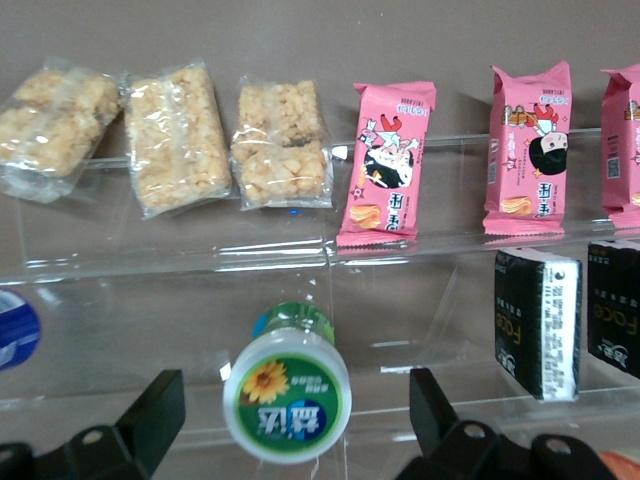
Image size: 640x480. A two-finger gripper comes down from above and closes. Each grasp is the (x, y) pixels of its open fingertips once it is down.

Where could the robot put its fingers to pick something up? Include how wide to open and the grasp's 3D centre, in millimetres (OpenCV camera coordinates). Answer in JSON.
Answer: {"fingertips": [[333, 166], [424, 178]], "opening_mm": 70, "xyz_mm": [42, -52, 292]}

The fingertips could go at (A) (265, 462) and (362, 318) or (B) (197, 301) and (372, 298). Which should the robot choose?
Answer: A

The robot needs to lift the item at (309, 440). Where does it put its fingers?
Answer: [[211, 370], [366, 383]]

